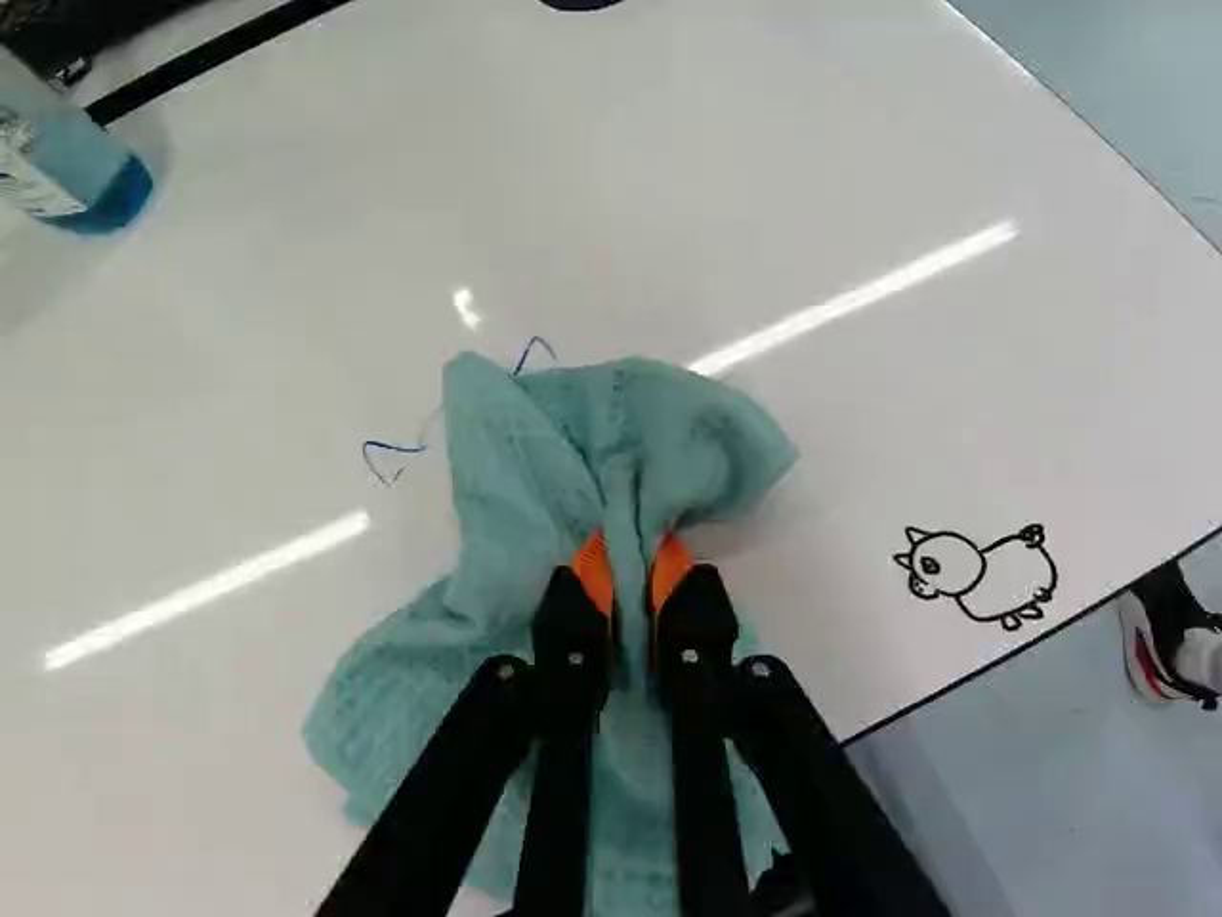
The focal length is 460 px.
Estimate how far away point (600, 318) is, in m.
0.247
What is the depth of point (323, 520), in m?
0.228
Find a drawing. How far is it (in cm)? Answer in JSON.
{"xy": [1003, 583], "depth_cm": 19.3}
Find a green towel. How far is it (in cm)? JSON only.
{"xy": [631, 447], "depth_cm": 19.8}
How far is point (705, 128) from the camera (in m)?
0.278
